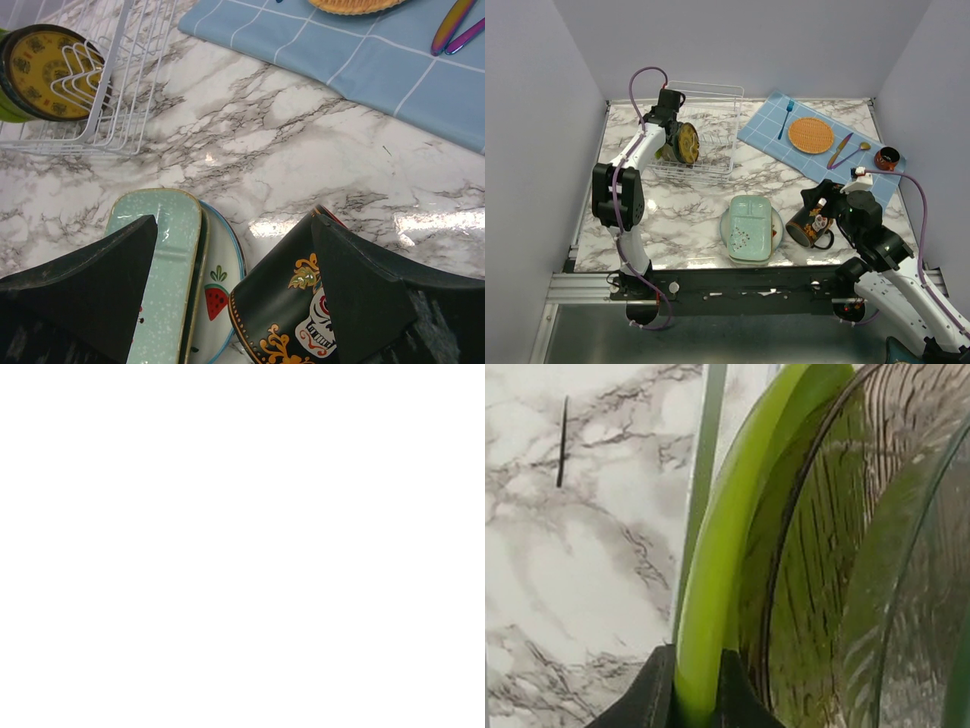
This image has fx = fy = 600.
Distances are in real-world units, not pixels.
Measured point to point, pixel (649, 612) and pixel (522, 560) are 10 centimetres apart.
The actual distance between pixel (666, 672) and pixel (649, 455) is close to 21 centimetres.
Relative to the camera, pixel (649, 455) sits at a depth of 31 centimetres.
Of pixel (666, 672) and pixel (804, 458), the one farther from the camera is pixel (804, 458).
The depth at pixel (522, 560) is 36 centimetres.
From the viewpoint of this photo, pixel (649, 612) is 32 centimetres away.
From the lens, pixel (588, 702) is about 34 centimetres away.
